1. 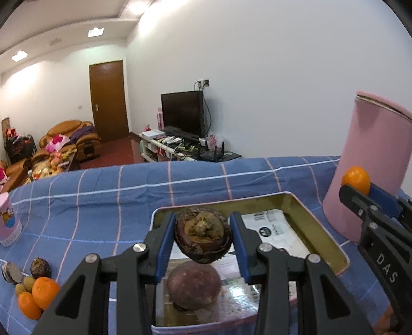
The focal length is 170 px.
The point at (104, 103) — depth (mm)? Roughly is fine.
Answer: about 3328 millimetres
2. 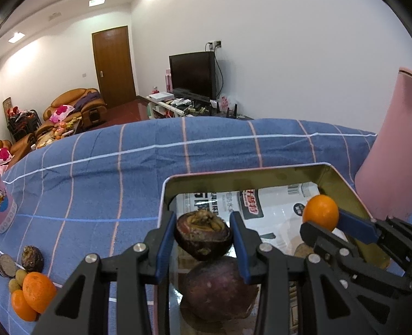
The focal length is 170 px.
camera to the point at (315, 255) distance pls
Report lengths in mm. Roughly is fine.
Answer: about 62 millimetres
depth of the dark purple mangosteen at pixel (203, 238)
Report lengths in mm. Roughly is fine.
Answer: about 90 millimetres
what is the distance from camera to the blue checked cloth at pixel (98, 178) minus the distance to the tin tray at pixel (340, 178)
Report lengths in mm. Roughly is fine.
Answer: about 44 millimetres
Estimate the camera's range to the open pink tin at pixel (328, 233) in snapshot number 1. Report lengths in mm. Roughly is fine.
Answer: about 141 millimetres
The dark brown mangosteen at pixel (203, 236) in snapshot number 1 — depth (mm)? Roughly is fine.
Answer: about 93 millimetres
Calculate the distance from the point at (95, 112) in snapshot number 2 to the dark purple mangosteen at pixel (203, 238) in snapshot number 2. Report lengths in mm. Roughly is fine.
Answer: about 3217 millimetres
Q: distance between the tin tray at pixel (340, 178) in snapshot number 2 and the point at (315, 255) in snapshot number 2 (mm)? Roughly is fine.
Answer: about 136 millimetres
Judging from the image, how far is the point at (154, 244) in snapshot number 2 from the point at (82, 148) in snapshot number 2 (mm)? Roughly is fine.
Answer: about 214 millimetres
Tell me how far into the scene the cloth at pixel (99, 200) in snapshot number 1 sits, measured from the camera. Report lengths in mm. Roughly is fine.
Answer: about 233 millimetres
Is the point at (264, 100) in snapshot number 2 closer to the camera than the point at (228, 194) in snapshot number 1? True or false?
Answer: false
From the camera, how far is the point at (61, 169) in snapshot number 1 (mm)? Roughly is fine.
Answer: about 1257 millimetres
